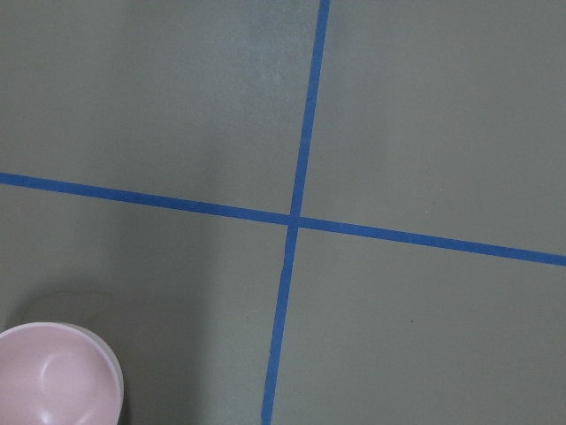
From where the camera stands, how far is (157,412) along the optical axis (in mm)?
366

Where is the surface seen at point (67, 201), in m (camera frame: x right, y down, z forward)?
(-0.196, -0.009, 0.371)

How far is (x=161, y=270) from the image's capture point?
0.37 meters

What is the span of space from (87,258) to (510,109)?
0.43 meters

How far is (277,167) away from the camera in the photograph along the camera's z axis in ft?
1.27

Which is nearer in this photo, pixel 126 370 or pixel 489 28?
pixel 126 370

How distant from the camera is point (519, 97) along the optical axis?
413mm

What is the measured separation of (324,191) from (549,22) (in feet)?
0.97

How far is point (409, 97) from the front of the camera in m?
0.40

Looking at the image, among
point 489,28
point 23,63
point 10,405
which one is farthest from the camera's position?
point 489,28

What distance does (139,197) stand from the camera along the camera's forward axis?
37.6cm

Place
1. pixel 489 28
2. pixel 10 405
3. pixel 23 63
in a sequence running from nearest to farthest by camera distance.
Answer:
1. pixel 10 405
2. pixel 23 63
3. pixel 489 28

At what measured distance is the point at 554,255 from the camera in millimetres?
405

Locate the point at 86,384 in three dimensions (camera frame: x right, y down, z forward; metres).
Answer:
(-0.174, 0.154, 0.360)

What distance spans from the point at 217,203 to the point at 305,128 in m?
0.11

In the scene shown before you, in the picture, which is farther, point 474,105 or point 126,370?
point 474,105

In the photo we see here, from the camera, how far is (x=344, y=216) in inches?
15.37

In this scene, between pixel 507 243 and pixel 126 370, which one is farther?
pixel 507 243

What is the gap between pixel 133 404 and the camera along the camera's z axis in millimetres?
365

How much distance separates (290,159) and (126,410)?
0.27 meters

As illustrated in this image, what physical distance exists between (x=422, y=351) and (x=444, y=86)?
0.26 meters

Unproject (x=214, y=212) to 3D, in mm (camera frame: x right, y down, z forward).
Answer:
(-64, 1, 381)

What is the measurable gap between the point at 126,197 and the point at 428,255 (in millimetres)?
290
